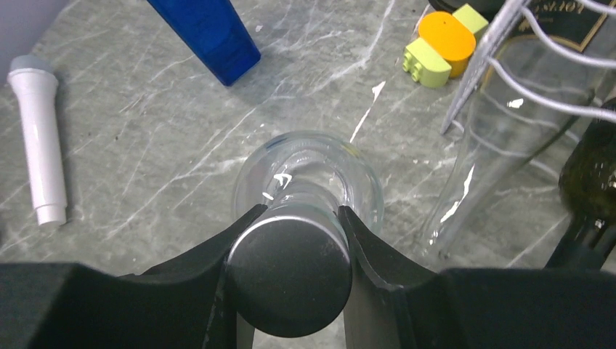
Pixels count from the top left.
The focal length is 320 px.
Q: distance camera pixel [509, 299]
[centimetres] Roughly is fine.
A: 3
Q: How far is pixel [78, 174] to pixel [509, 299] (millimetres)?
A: 487
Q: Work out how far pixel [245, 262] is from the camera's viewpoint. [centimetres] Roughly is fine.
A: 9
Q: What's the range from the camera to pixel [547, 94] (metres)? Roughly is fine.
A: 0.24
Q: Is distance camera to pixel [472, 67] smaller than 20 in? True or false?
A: True.
